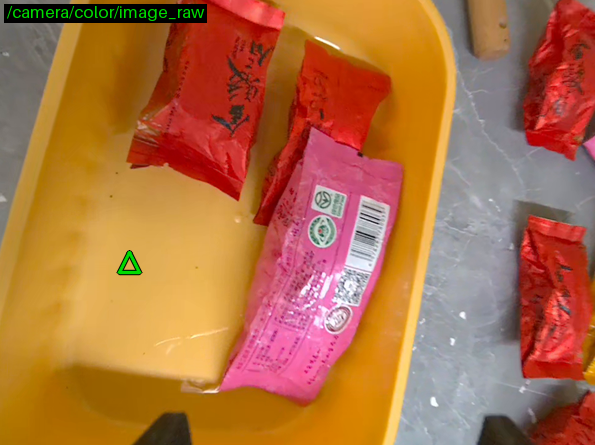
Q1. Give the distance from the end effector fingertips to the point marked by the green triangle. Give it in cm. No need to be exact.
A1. 15 centimeters.

